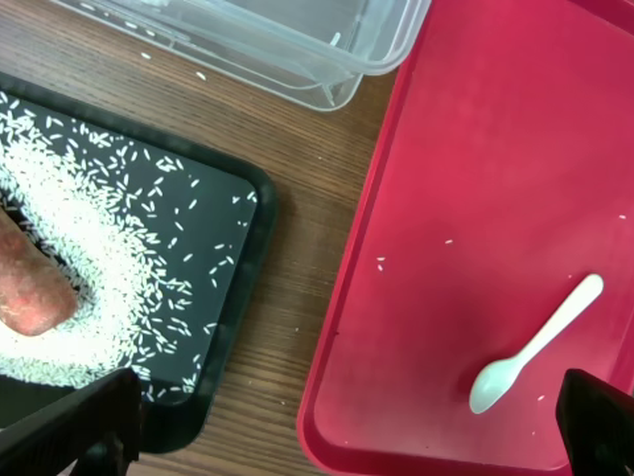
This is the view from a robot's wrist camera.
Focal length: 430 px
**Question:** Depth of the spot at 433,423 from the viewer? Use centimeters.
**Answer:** 34.5

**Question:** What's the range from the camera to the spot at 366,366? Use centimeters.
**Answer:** 32.7

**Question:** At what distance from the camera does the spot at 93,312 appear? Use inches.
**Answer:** 11.3

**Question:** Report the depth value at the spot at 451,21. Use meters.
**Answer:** 0.299

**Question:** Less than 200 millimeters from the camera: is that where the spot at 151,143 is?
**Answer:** no

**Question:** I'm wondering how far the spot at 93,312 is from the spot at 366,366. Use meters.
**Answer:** 0.193

